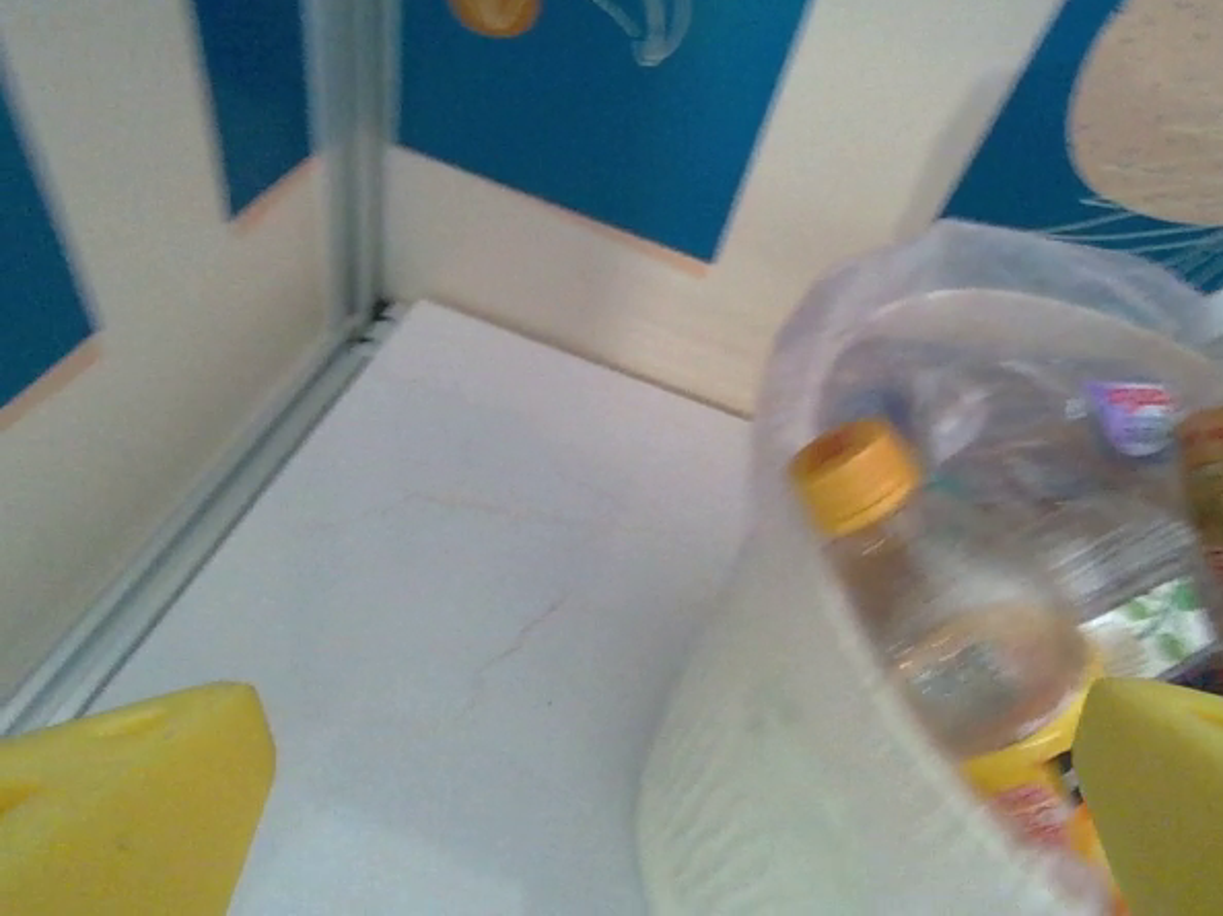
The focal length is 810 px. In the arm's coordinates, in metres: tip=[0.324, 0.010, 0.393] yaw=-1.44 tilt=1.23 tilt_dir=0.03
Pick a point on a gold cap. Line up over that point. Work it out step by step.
Gold cap: pixel (857, 472)
Where the gripper would land: below the image
Offset right in the image ≈ 0.064 m
Offset up in the image ≈ 0.092 m
Image right, in the arm's axes = (cos(yaw), sin(yaw)) = (cos(-1.44), sin(-1.44)) = (0.130, -0.991)
Image up, in the arm's axes = (-sin(yaw), cos(yaw)) = (0.991, 0.130)
Move = offset right * image right + offset up * image up = 0.064 * (0.130, -0.991) + 0.092 * (0.991, 0.130) = (0.099, -0.051) m
New position = tip + move = (0.324, 0.010) + (0.099, -0.051) = (0.423, -0.041) m
Distance to move = sqrt(0.099^2 + (-0.051)^2) = 0.111 m
Lined up to begin with (within 0.02 m)? 0.111 >= 0.02, so no
